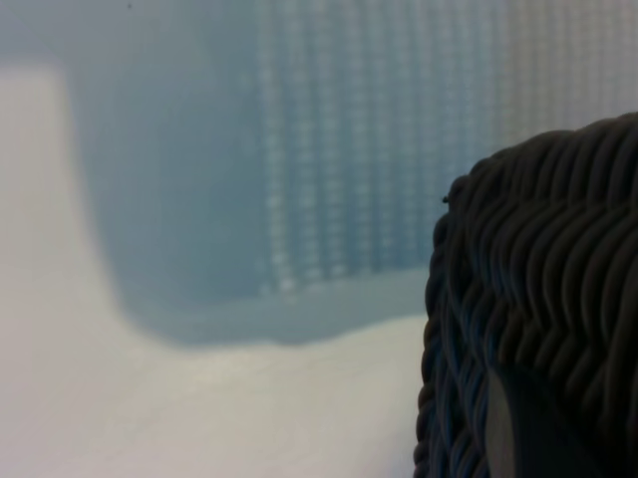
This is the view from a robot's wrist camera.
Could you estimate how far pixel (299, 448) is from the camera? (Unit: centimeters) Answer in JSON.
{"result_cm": 20.0}
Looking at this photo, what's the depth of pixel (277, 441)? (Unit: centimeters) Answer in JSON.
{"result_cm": 19.6}
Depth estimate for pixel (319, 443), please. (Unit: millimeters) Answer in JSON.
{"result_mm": 203}
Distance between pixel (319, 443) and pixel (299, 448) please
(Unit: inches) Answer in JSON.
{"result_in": 0.3}
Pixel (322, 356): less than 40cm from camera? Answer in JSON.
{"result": true}
